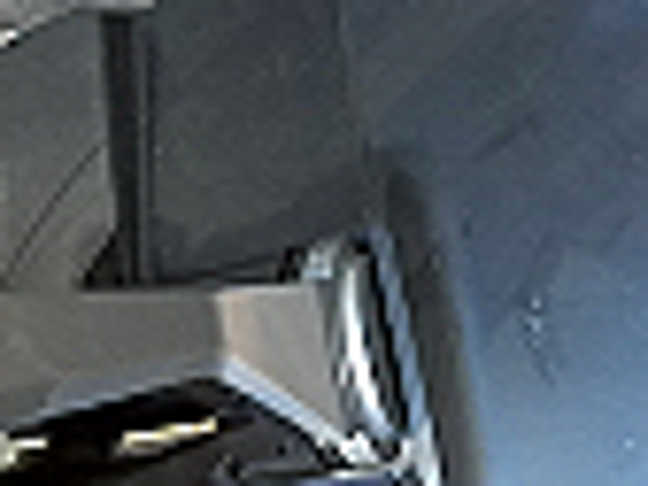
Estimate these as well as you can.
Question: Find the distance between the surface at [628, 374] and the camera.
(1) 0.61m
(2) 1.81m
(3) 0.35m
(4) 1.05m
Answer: 3

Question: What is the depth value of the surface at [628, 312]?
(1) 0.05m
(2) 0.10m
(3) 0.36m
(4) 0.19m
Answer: 3

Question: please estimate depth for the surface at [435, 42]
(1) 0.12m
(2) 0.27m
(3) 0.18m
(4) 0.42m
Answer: 4

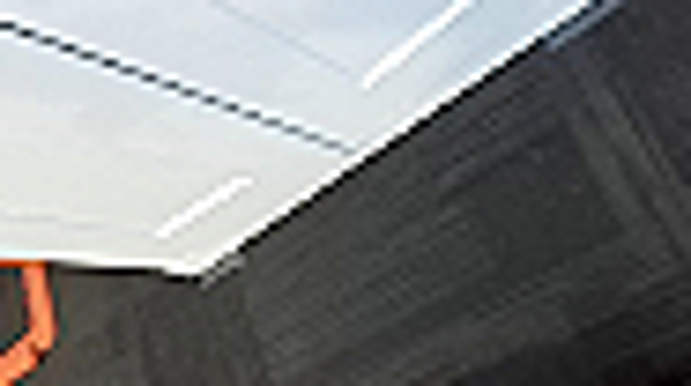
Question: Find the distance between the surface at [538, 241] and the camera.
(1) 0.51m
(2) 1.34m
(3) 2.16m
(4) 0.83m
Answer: 4

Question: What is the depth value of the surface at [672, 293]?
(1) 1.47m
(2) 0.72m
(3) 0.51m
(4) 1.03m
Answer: 2

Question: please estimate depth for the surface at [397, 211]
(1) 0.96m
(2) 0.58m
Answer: 1

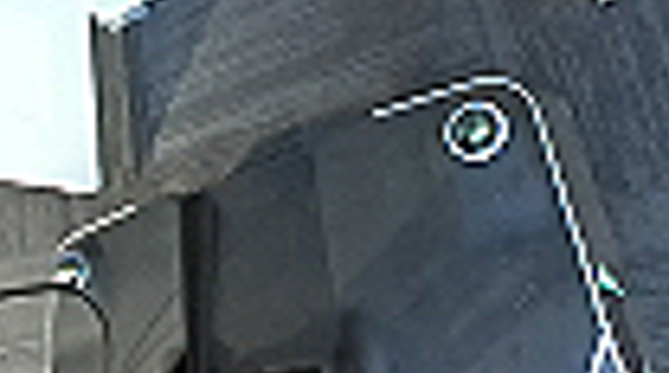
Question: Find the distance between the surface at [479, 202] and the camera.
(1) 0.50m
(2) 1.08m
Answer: 1

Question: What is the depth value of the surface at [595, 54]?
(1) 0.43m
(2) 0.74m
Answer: 2

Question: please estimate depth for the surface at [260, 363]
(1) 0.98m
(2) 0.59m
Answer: 2

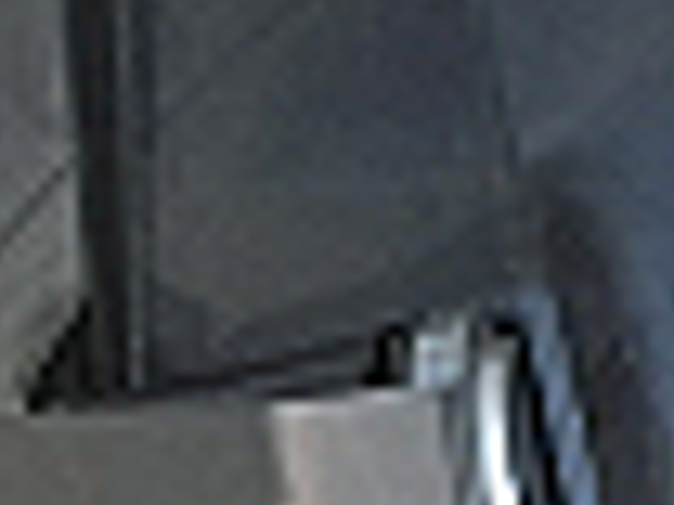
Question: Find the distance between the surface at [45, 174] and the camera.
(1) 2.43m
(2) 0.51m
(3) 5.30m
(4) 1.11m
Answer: 2

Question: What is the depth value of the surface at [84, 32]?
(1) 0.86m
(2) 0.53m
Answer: 2

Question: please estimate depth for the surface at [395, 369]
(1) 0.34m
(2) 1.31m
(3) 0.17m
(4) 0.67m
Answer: 1

